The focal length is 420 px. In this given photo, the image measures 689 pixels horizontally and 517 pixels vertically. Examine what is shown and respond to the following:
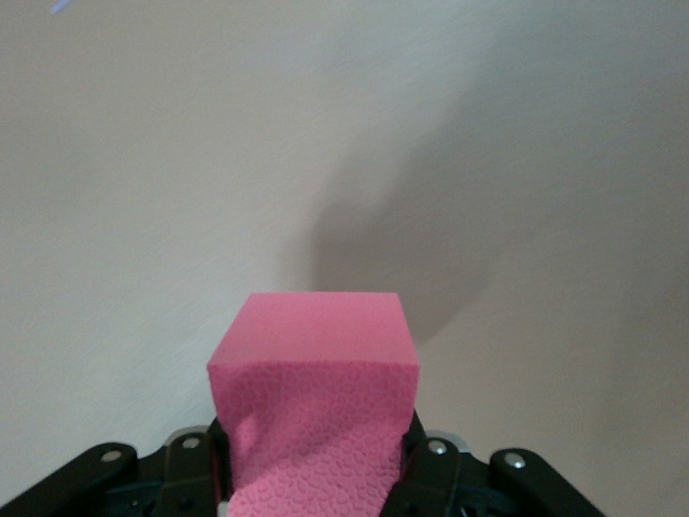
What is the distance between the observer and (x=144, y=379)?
0.229 m

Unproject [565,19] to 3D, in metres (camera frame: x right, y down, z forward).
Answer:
(0.102, -0.114, 0.194)

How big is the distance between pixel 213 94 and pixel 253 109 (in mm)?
21

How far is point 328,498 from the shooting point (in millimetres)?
130

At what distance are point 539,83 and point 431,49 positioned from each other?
5.5cm

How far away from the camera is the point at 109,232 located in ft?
0.705

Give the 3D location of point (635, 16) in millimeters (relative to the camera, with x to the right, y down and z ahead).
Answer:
(134, -115, 194)

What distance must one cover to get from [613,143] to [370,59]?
0.126m

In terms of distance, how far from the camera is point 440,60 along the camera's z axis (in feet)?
0.651

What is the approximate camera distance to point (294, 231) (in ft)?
0.700

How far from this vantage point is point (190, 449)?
0.112m

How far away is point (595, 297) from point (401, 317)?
131mm

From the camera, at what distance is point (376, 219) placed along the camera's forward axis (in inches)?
8.33

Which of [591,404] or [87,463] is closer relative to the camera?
[87,463]

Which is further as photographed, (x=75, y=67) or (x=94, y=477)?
(x=75, y=67)

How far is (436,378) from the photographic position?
226 millimetres

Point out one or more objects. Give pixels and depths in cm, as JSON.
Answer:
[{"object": "pinkish-red block", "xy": [313, 367], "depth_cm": 12.0}]

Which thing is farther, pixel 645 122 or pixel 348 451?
pixel 645 122
